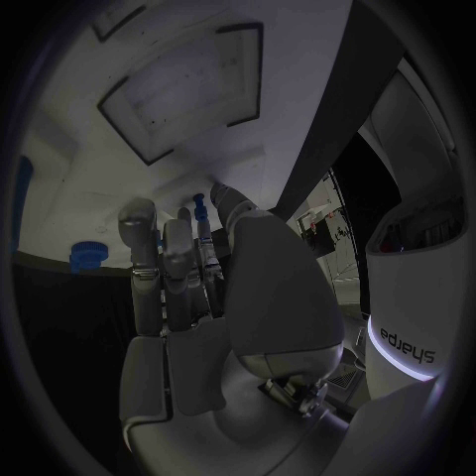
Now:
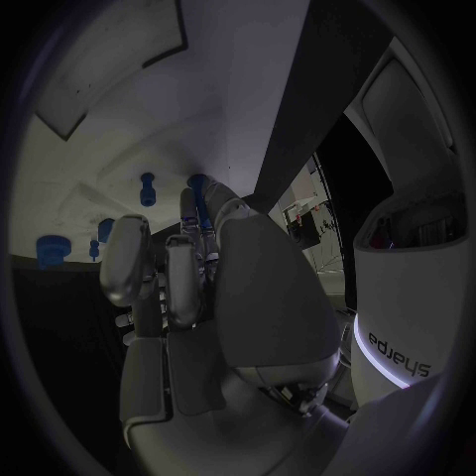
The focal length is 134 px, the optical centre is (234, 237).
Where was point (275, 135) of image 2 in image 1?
[299, 160]
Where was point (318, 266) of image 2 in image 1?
[333, 274]
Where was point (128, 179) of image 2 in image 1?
[180, 197]
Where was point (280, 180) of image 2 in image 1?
[299, 195]
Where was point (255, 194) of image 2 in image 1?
[276, 207]
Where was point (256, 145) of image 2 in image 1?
[283, 169]
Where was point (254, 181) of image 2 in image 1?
[278, 196]
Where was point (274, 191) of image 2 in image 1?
[293, 204]
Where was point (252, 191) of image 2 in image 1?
[275, 205]
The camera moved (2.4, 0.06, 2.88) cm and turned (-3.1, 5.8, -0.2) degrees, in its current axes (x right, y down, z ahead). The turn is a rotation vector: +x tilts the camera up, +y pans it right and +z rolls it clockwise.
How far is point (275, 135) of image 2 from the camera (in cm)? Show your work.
In image 1: (299, 160)
Lens distortion: too large to triangulate
Depth: about 12.1 cm
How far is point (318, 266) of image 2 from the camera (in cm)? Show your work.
In image 1: (333, 274)
Lens distortion: too large to triangulate
Depth: about 374.0 cm
